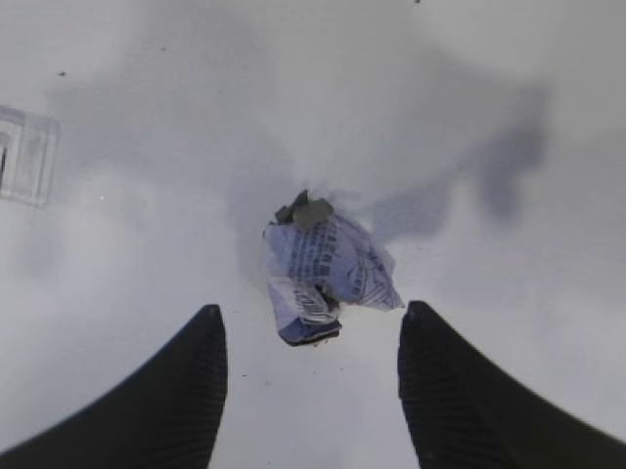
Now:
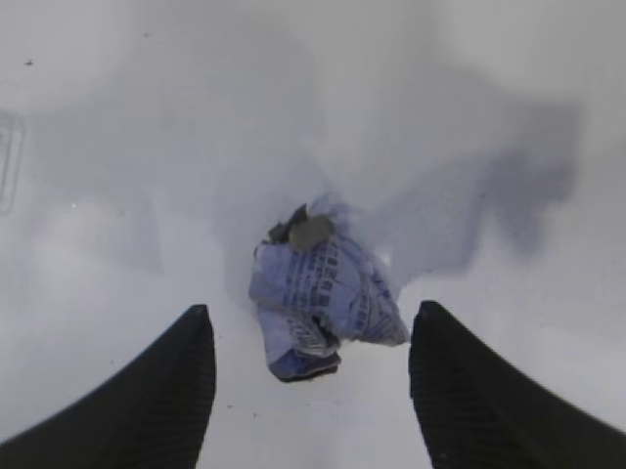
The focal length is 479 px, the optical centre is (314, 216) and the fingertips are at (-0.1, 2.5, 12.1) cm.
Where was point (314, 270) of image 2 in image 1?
[316, 245]
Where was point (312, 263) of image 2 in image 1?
[314, 240]
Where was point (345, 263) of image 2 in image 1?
[343, 240]
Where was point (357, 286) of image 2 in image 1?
[354, 259]
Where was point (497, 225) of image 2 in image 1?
[475, 196]
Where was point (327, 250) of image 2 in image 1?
[327, 229]
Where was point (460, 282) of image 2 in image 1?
[439, 244]
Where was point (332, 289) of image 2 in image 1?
[331, 261]
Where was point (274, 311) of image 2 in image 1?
[281, 283]
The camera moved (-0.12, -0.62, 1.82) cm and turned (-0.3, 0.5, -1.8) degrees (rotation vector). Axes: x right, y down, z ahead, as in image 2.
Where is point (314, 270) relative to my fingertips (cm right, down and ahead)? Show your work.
In image 1: (316, 245)
Lens distortion: small
Without the rotation = (316, 245) rotated by (0.3, -0.5, 1.8) degrees = (311, 242)
Disparity in y = 242 − 270 = -28 px
Pixels from centre = 242 − 216 = 26 px
Depth = (focal length × move down − pixels from centre × move ahead) / disparity = (479 × (-0.62) − 26 × 1.82) / (-28) = (-296.98 − 47.32) / (-28) = -344.3 / (-28) = 12.3 cm
Right of the camera = (x − centre x) × depth / focal length = (314 − 314) × 12.3 / 479 = 0.0 cm
Down from the camera = (y − centre y) × depth / focal length = (270 − 216) × 12.3 / 479 = 1.4 cm
Offset = (right, down, depth) − fingertips = (0.0, 1.4, 12.3) − (-0.1, 2.5, 12.1) = (0.1, -1.1, 0.2) cm
Would closing now pinch that exact spot? maybe
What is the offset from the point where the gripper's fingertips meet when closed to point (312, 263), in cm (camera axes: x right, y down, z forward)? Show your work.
In image 1: (314, 240)
Lens distortion: small
Without the rotation = (314, 240) rotated by (0.3, -0.5, 1.8) degrees = (309, 237)
Disparity in y = 237 − 263 = -26 px
Pixels from centre = 237 − 216 = 21 px
Depth = (focal length × move down − pixels from centre × move ahead) / disparity = (479 × (-0.62) − 21 × 1.82) / (-26) = (-296.98 − 38.22) / (-26) = -335.2 / (-26) = 12.9 cm
Right of the camera = (x − centre x) × depth / focal length = (312 − 314) × 12.9 / 479 = -0.1 cm
Down from the camera = (y − centre y) × depth / focal length = (263 − 216) × 12.9 / 479 = 1.3 cm
Offset = (right, down, depth) − fingertips = (-0.1, 1.3, 12.9) − (-0.1, 2.5, 12.1) = (0.0, -1.2, 0.8) cm
Would closing now pinch that exact spot? maybe
